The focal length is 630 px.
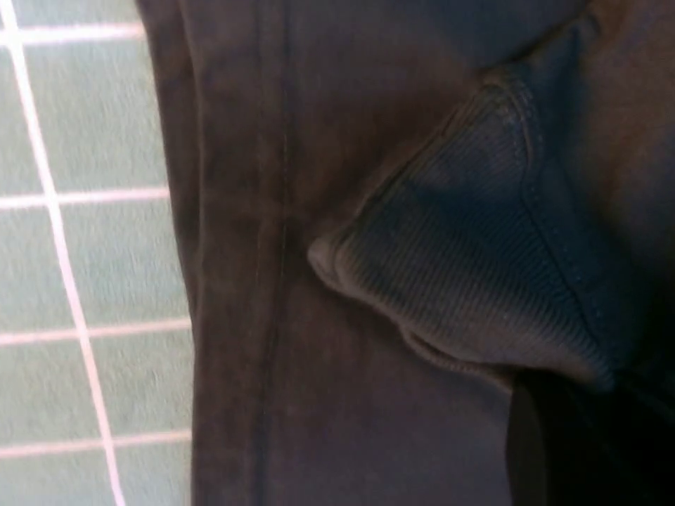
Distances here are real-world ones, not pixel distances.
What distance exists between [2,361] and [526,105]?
0.151 metres

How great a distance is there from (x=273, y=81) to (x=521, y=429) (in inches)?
3.28

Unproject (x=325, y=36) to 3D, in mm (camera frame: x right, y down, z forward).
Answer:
(-2, -44, 129)

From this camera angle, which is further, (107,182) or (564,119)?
(107,182)

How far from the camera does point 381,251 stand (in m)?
0.124

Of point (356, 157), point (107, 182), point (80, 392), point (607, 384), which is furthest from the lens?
point (80, 392)

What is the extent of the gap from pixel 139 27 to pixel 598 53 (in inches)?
3.84

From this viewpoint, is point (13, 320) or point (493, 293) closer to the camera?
point (493, 293)

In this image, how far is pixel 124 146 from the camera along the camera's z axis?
15.3 cm

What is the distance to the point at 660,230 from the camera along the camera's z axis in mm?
131

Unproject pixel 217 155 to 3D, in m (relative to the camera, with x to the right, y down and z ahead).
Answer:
(-0.026, -0.021, 0.139)

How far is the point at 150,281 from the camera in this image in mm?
169

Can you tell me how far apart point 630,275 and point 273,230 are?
7.6 centimetres

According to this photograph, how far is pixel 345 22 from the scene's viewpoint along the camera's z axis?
0.130 metres

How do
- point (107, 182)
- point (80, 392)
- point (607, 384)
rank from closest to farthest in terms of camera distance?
point (607, 384) < point (107, 182) < point (80, 392)

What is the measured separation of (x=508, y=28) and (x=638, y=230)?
4.9 centimetres

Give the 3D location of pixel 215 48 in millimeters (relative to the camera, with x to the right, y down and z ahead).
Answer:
(-25, -42, 131)

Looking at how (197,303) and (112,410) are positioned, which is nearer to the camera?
(197,303)

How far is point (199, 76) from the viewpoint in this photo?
0.133m

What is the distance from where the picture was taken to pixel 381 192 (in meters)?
0.127

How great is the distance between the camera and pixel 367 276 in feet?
0.408

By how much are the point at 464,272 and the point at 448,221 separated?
0.010m

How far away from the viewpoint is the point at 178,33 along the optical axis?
0.133 metres
